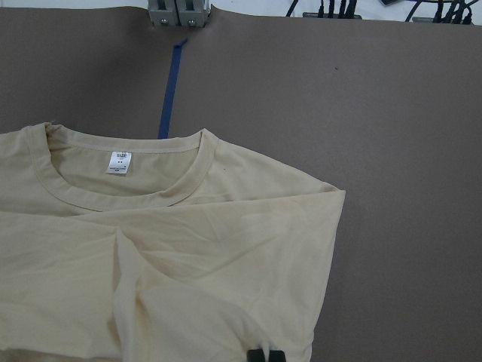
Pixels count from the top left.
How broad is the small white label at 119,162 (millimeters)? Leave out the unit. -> 20
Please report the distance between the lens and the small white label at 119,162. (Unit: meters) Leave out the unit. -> 0.353
